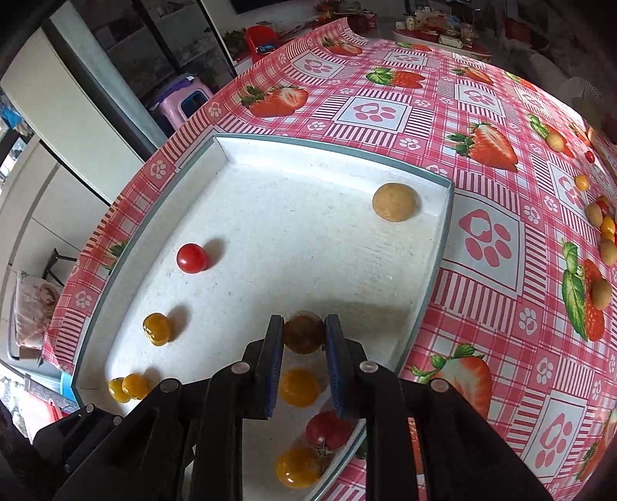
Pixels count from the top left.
(1) If I'm looking through this camera, how far away is the brownish round fruit @ (305, 333)?
[A] 0.077 meters
[B] 0.113 meters
[C] 0.036 meters
[D] 0.053 meters
Solution: [B] 0.113 meters
(2) Tell me the distance between the camera and the cloth @ (490, 235).
[A] 0.225 meters
[B] 0.130 meters
Solution: [B] 0.130 meters
(3) Looking at this photo, would you say the surface at (181, 278) is nearer to the camera than the surface at (164, 338)?
[A] Yes
[B] No
Solution: [B] No
(4) what depth is the surface at (375, 246) at
[A] 0.087 meters
[B] 0.031 meters
[C] 0.052 meters
[D] 0.146 meters
Solution: [D] 0.146 meters
(5) distance camera the surface at (135, 199)
[A] 0.085 meters
[B] 0.180 meters
Solution: [B] 0.180 meters
